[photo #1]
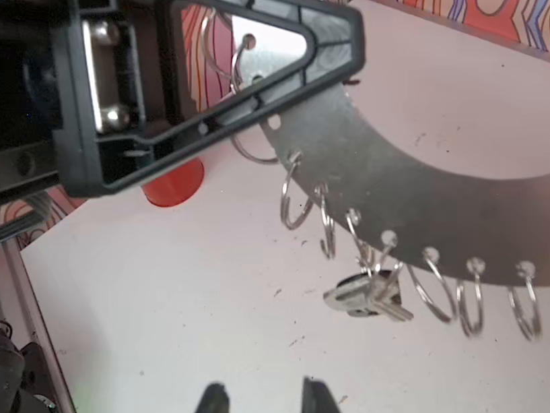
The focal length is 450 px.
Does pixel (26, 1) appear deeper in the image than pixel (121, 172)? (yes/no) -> No.
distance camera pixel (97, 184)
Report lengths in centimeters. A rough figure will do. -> 12
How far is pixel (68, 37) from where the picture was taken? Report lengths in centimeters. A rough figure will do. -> 11
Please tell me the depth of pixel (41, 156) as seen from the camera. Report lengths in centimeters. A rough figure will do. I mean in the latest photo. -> 12
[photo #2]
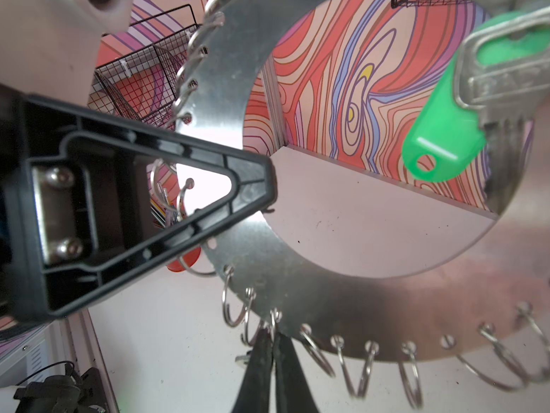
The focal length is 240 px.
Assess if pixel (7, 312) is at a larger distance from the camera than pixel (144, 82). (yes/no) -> No.
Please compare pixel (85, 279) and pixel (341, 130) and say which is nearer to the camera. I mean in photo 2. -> pixel (85, 279)
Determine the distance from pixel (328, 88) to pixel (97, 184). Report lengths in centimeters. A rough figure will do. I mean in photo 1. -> 7
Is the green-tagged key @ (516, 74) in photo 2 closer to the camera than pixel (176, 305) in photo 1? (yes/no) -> Yes.
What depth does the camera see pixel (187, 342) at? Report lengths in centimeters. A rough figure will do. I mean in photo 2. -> 45
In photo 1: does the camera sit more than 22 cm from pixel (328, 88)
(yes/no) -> No.
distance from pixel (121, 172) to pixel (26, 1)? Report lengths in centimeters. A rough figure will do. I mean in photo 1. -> 5
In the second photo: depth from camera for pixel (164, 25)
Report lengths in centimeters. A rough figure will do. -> 50
